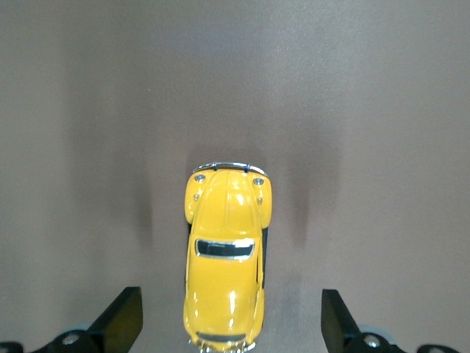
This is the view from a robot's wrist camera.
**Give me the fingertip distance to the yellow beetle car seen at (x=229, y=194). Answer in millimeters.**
55

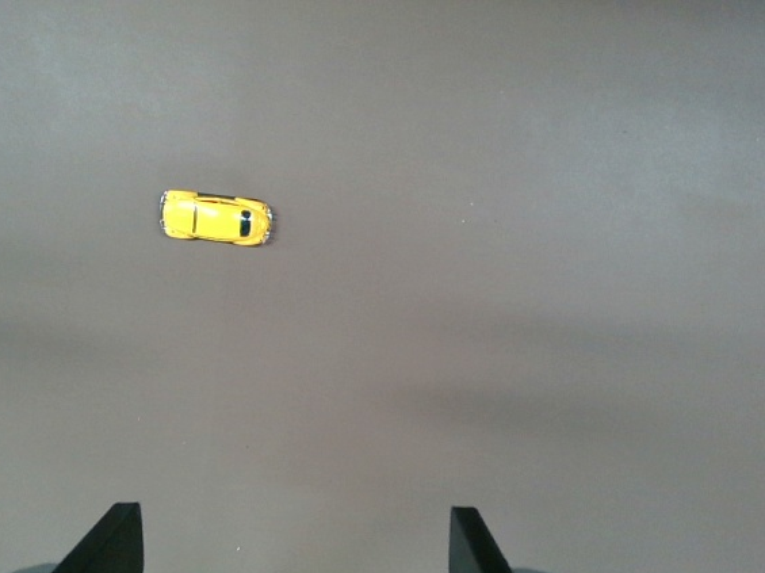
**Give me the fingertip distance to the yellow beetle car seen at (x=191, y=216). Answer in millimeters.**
407

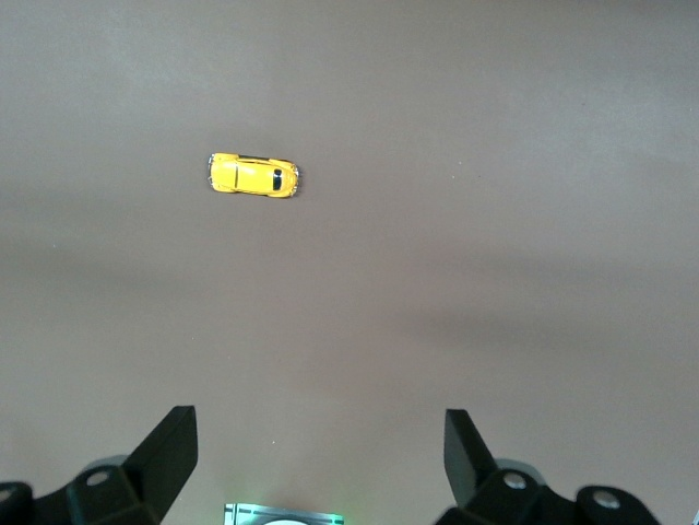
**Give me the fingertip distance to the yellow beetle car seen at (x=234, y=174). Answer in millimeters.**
408

